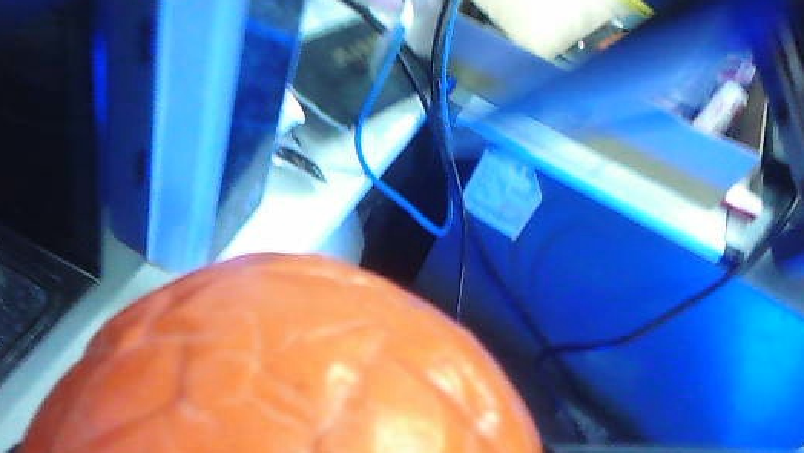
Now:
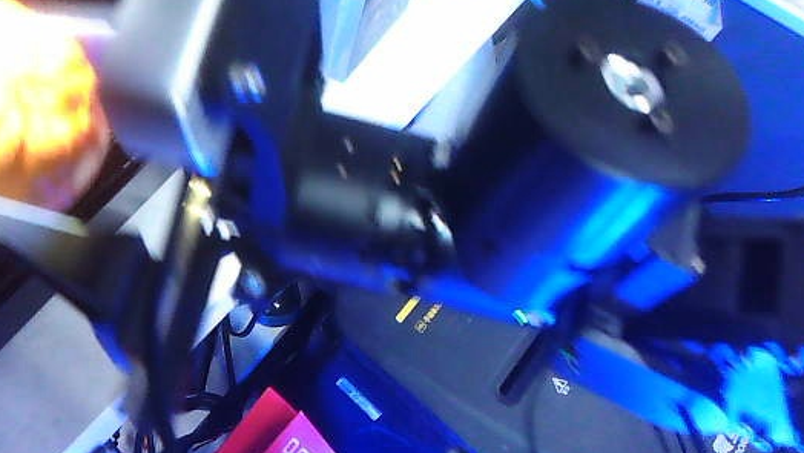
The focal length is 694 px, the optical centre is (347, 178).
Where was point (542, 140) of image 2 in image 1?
moved
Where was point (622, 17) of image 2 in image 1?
moved
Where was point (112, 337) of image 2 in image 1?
moved
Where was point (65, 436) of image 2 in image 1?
out of view
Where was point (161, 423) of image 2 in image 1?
moved
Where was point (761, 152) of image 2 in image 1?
[595, 302]
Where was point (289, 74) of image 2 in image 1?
hidden
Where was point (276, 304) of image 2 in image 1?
out of view
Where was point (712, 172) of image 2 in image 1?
moved
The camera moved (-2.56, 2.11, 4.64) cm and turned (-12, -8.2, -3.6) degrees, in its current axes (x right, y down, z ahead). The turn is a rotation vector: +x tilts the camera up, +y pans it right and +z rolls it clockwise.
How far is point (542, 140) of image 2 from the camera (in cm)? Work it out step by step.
Same point in image 1: it moved, so can't triangulate
Depth by eye ≈ 16.2 cm
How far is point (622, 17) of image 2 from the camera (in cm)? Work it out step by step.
Same point in image 1: it moved, so can't triangulate
Depth by eye ≈ 17.3 cm
